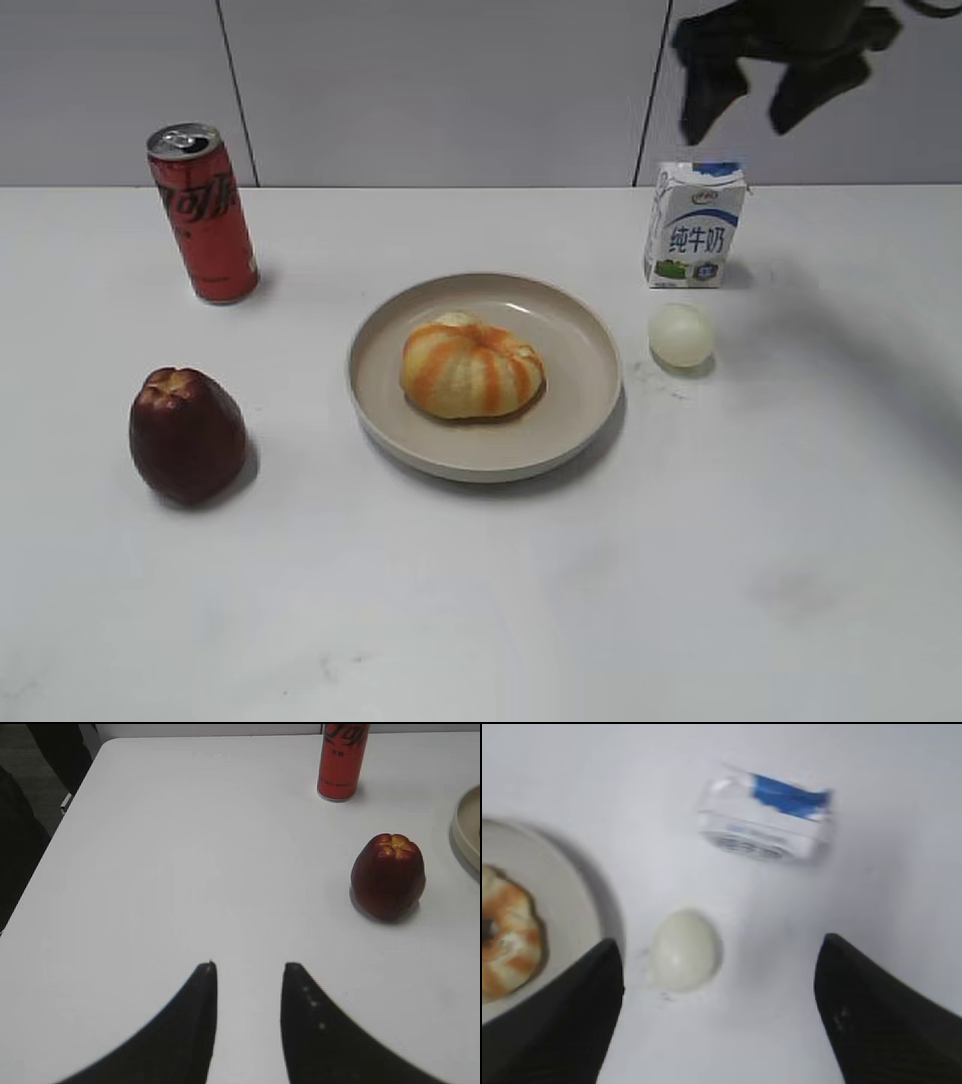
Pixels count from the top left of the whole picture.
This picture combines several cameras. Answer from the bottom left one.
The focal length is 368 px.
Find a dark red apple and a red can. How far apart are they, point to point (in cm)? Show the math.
Dark red apple: at (388, 877), depth ≈ 34.1 cm
Red can: at (342, 762), depth ≈ 46.6 cm
Offset across the image ≈ 14.9 cm
Depth offset = 46.6 - 34.1 = 12.5 cm
Straight-line distance = sqrt(offset across the image^2 + depth offset^2) = sqrt(14.9^2 + 12.5^2) = 19.4 cm
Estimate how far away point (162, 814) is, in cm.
50.1
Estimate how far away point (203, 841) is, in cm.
46.3
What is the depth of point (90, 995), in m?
0.339
